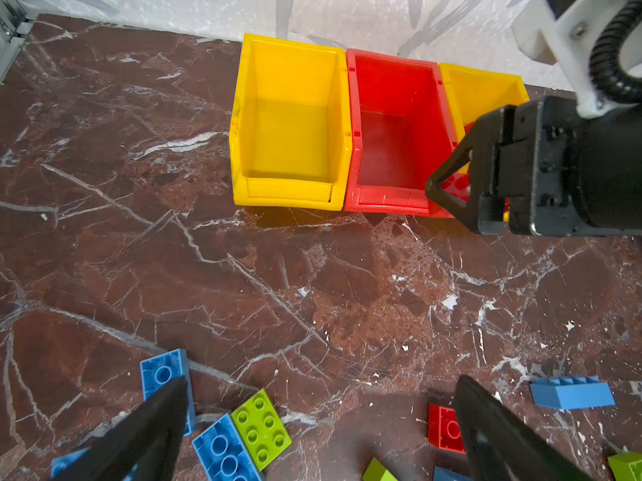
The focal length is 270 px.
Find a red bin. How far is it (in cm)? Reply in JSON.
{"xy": [406, 139], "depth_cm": 39.2}
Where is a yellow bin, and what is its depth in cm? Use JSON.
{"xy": [291, 117], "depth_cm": 37.4}
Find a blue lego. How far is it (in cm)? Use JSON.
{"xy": [561, 393], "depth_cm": 26.9}
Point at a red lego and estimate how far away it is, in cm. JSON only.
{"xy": [443, 423], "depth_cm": 25.4}
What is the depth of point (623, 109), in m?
0.131
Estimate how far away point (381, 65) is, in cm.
33.7
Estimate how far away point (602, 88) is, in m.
0.132
